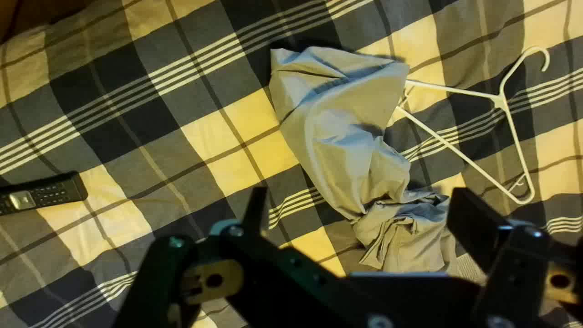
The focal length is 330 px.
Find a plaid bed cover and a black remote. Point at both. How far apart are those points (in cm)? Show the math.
Plaid bed cover: at (214, 132), depth ≈ 58.5 cm
Black remote: at (45, 193), depth ≈ 58.5 cm
Offset across the image ≈ 31.3 cm
Depth offset = 58.5 − 58.5 = 0.0 cm
Straight-line distance = √(offset across the image² + depth offset²) = √(31.3² + 0.0²) = 31.3 cm
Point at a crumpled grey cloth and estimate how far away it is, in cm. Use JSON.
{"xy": [341, 123], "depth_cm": 55.3}
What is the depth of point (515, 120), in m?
0.635
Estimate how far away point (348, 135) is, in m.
0.558
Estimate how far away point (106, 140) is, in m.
0.575
